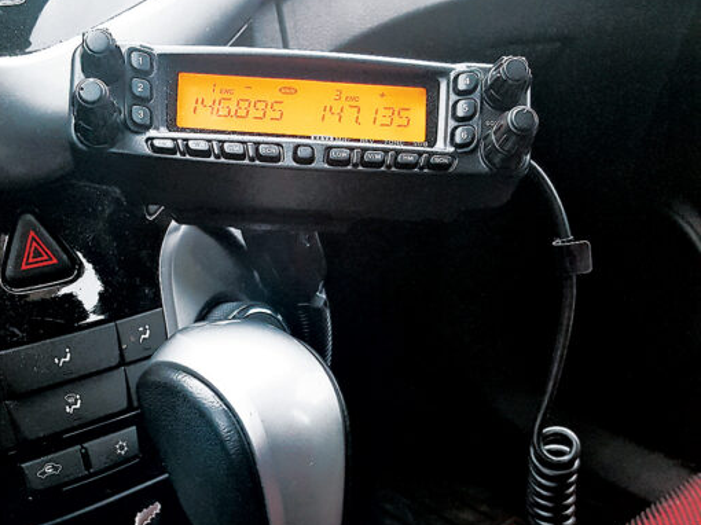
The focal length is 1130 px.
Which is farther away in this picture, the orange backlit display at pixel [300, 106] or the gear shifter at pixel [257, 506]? The orange backlit display.
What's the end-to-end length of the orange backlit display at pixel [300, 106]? 3.3 inches.
